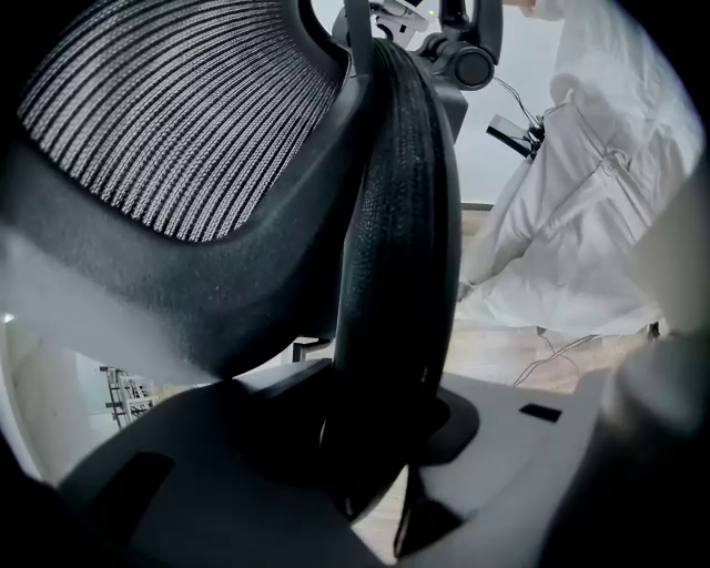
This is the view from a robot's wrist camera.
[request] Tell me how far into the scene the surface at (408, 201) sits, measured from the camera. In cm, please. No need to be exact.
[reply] approximately 7 centimetres
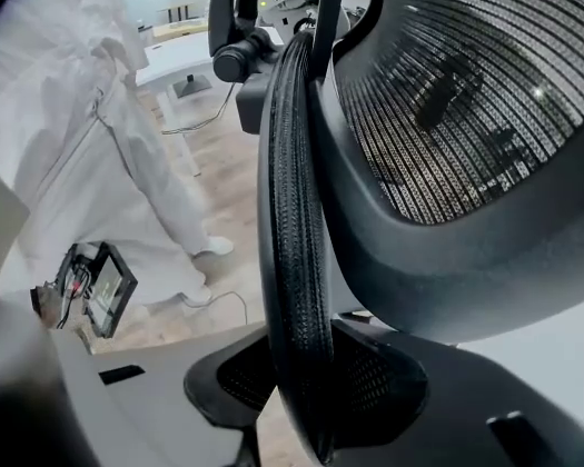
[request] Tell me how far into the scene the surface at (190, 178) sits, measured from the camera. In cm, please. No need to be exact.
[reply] approximately 104 centimetres
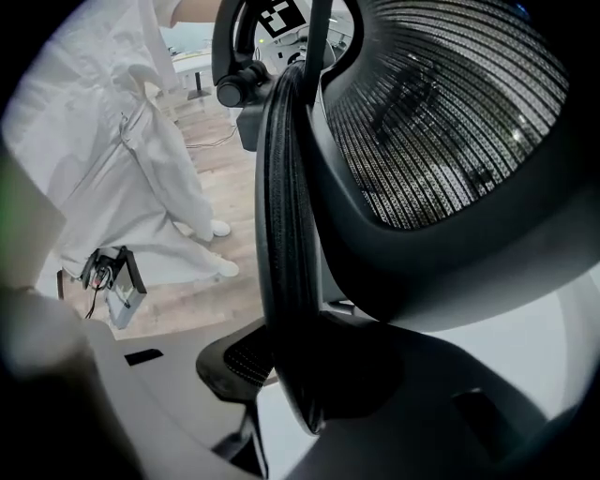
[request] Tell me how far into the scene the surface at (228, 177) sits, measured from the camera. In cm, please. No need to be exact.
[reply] approximately 105 centimetres
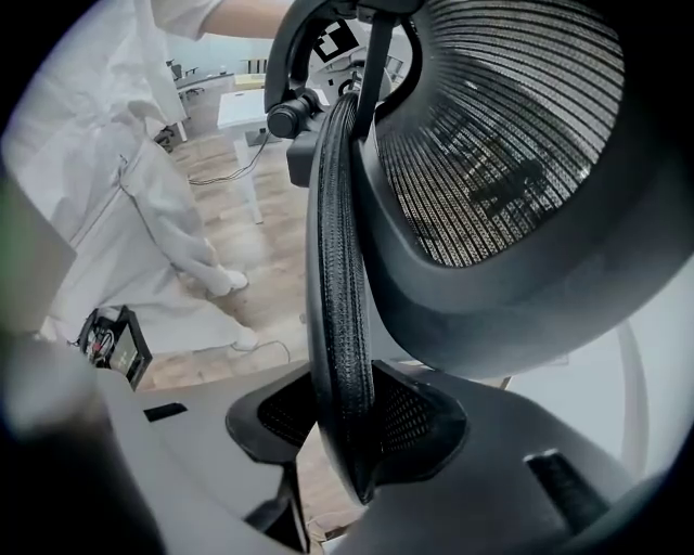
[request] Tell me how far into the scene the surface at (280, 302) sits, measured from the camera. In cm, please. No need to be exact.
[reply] approximately 93 centimetres
